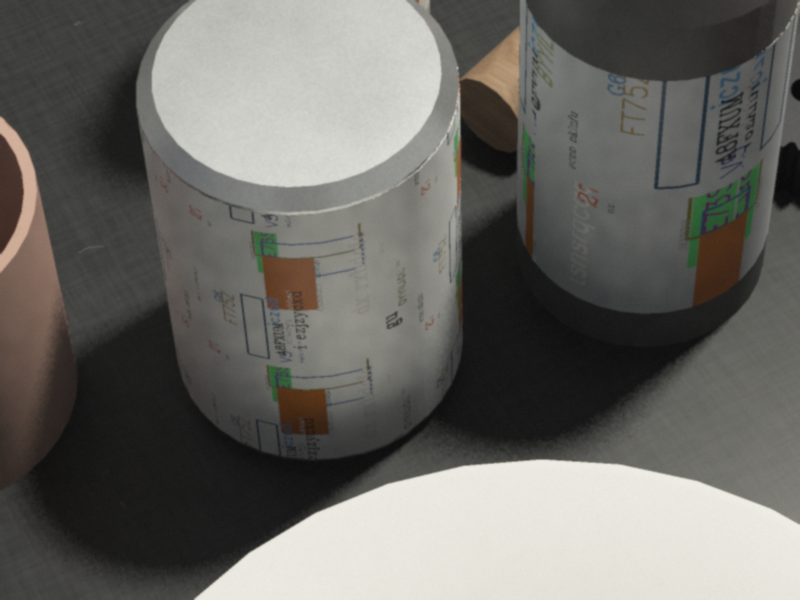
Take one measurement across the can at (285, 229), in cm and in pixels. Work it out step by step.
Actual size ≈ 7.2 cm
Opposite edges: (157, 231), (460, 228)
Size in the image = √((460 − 157)² + (231 − 228)²) = 303 px
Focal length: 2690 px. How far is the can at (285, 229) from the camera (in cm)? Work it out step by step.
Distance from the camera = focal length × actual size / size in the image = 2690 × 7.2 / 303 = 63.9 cm
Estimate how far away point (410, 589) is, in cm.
64.5
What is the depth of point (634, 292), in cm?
68.0
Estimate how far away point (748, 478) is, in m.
0.675
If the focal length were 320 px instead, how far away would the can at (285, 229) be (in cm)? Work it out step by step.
Distance from the camera = focal length × actual size / size in the image = 320 × 7.2 / 303 = 7.6 cm
